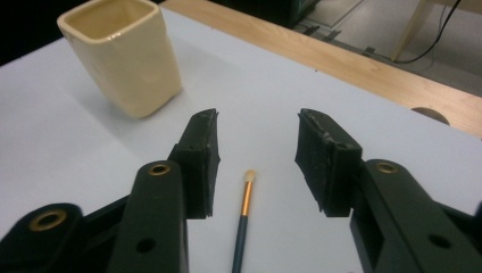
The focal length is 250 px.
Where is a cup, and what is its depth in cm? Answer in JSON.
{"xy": [121, 54], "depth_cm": 23.3}
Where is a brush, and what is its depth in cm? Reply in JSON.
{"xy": [243, 226], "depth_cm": 21.8}
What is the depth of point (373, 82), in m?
0.36
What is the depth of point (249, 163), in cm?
26.3
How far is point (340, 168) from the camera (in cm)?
7.7
